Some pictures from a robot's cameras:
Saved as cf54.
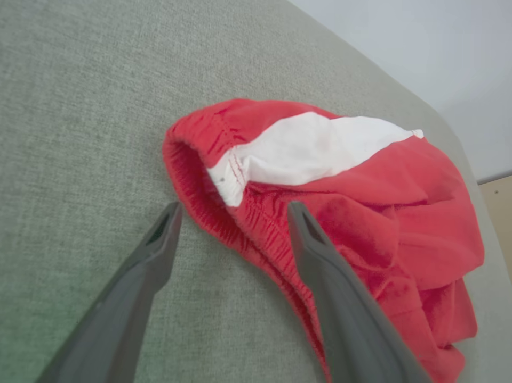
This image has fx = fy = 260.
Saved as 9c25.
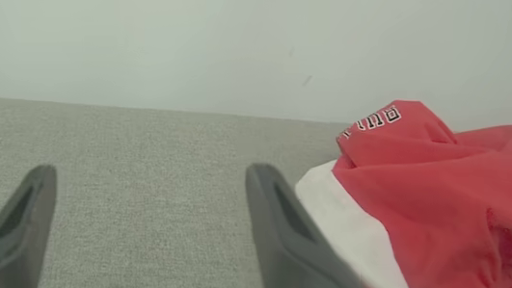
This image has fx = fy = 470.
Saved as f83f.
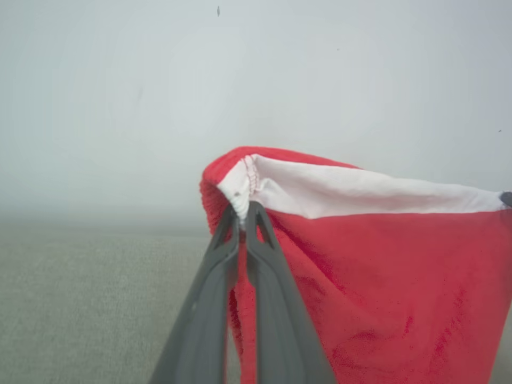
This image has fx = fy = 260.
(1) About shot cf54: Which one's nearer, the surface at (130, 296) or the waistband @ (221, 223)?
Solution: The surface at (130, 296), I think.
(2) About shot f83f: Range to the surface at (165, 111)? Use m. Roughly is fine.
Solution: The surface at (165, 111) sits about 0.36m away.
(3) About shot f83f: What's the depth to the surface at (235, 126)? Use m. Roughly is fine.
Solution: 0.39m from the camera.
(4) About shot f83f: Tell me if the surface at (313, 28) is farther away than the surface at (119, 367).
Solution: yes
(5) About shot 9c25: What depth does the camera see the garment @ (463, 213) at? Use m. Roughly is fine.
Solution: Maybe 0.25m.
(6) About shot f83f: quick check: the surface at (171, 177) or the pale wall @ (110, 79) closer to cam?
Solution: Closer: the pale wall @ (110, 79)
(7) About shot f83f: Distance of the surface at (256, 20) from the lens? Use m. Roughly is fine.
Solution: The camera is 0.33m from the surface at (256, 20).
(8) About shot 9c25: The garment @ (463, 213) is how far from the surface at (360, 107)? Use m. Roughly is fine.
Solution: approx 0.49m
